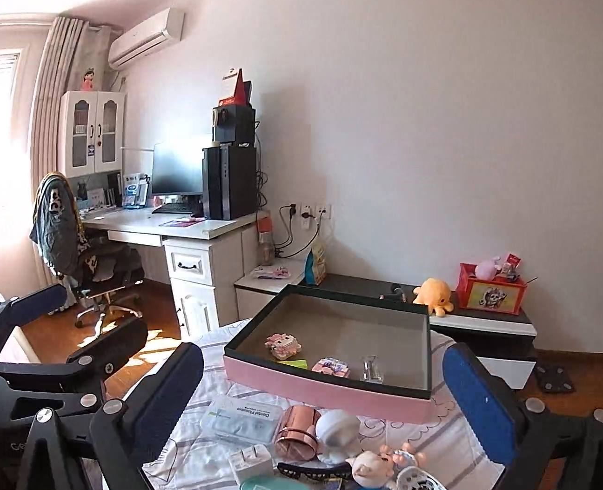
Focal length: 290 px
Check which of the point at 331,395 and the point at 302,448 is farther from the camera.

the point at 331,395

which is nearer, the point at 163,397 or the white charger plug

the point at 163,397

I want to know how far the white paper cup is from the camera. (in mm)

white paper cup not found

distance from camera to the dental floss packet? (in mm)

277mm

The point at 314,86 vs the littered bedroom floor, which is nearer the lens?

littered bedroom floor not found

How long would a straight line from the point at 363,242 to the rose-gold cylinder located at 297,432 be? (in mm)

1334mm

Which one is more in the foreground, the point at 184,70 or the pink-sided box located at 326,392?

the pink-sided box located at 326,392

